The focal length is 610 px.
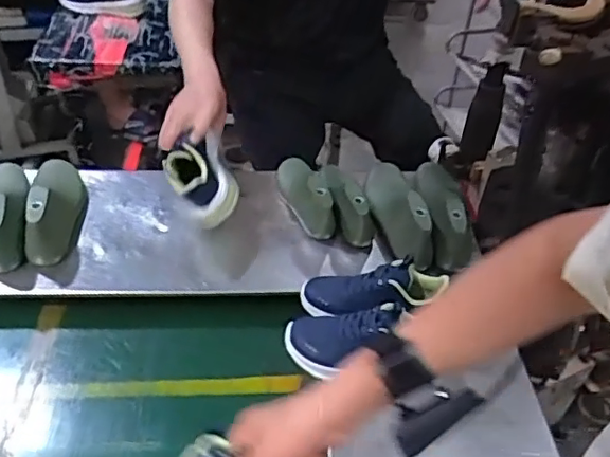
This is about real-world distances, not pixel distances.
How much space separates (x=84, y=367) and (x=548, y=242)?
0.616 meters

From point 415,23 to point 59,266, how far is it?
215.7 centimetres

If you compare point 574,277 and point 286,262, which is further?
point 286,262

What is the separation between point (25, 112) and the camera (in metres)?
2.004

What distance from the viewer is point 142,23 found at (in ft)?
4.583

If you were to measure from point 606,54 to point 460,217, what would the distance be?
0.272 m

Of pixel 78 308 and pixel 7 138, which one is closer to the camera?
pixel 78 308

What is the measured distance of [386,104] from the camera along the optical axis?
127.0 cm

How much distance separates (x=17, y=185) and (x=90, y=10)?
0.614m

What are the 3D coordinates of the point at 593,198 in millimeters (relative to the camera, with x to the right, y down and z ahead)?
(434, -45, 913)

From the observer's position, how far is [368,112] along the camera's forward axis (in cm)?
127.9

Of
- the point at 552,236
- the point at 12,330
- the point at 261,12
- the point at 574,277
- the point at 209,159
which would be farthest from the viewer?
the point at 261,12

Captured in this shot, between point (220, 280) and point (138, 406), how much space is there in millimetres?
204

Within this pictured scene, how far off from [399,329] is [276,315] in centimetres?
43.5

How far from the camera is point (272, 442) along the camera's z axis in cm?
45.9

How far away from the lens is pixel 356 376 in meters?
0.458

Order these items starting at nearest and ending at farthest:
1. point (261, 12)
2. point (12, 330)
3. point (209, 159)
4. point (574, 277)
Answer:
point (574, 277) → point (12, 330) → point (209, 159) → point (261, 12)

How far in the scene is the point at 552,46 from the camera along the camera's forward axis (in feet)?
2.453

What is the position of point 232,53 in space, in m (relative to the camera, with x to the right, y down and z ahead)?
(-0.150, -0.363, 1.285)

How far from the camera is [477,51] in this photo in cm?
170.1

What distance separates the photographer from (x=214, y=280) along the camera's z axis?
867mm

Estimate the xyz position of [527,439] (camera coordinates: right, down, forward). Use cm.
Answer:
(25.7, 24.3, 69.1)

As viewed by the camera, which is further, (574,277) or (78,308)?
(78,308)
